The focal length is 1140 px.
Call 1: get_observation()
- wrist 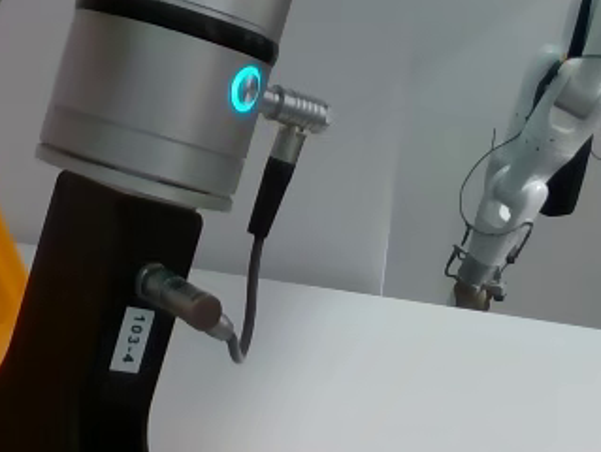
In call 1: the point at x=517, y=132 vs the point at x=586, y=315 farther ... The point at x=586, y=315.
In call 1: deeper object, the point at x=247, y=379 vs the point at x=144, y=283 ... The point at x=247, y=379.
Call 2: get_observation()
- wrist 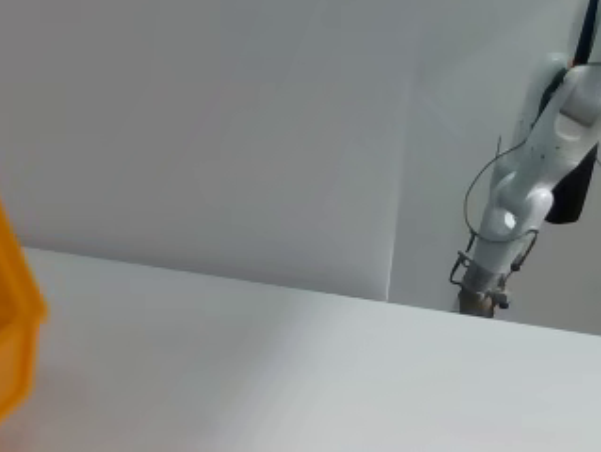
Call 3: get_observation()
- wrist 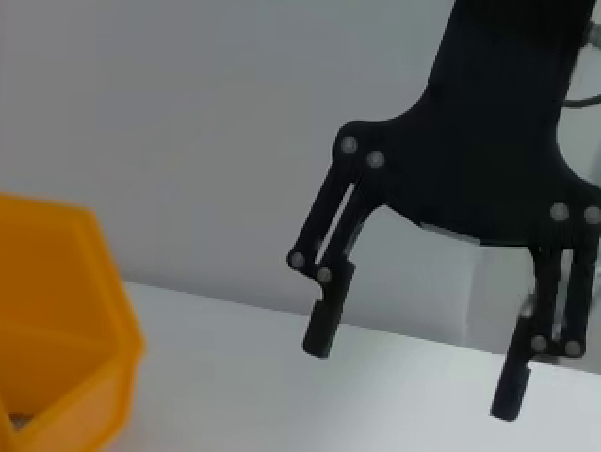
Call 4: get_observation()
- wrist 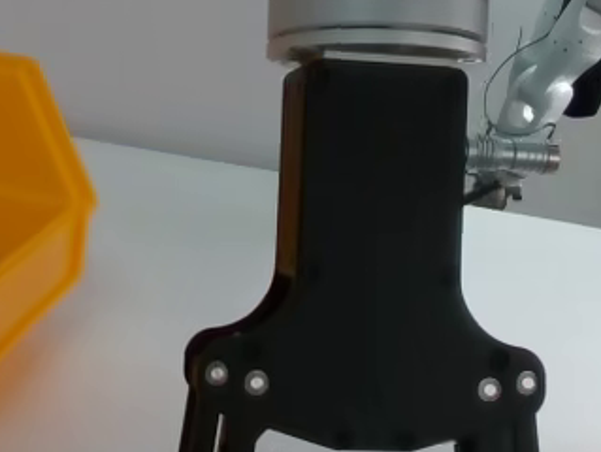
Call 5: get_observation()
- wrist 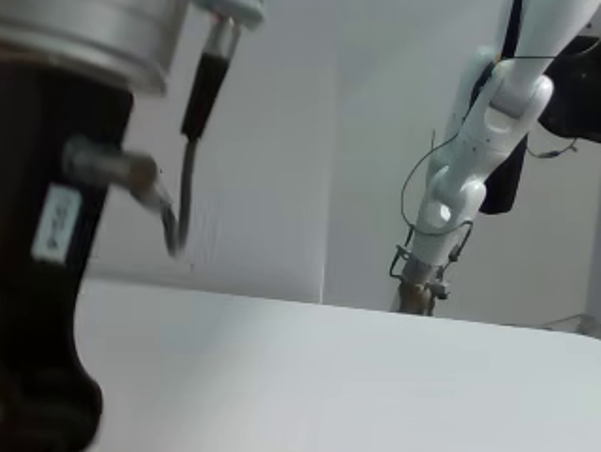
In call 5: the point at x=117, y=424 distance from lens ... 564 millimeters.
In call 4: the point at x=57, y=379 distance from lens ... 468 millimeters.
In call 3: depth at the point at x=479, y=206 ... 378 millimeters.
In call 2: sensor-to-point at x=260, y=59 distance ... 793 millimeters.
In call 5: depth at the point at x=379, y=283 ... 2514 millimeters.
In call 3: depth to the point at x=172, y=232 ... 874 millimeters.
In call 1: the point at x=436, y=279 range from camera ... 2489 millimeters.
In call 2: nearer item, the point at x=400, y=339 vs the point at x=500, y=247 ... The point at x=400, y=339.
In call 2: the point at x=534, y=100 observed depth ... 2041 millimeters.
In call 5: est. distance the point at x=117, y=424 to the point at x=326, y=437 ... 103 millimeters.
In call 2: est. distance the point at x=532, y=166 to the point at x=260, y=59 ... 1192 millimeters.
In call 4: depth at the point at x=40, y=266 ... 446 millimeters.
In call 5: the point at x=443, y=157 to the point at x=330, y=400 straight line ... 1423 millimeters.
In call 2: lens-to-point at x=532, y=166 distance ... 1915 millimeters.
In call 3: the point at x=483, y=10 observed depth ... 370 millimeters.
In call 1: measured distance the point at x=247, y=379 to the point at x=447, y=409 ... 102 millimeters.
